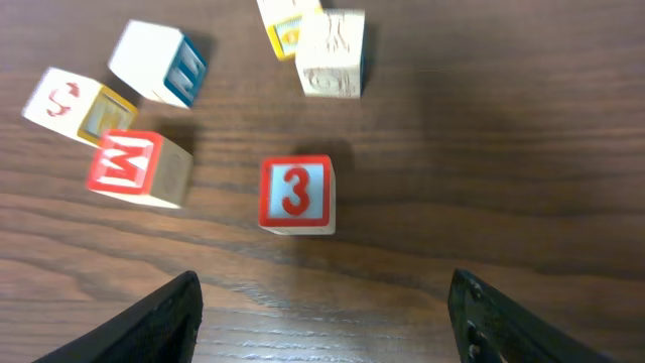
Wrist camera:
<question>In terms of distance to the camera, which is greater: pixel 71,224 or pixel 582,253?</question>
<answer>pixel 71,224</answer>
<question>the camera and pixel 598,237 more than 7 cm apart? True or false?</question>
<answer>true</answer>
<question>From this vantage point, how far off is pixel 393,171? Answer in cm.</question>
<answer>16.2</answer>
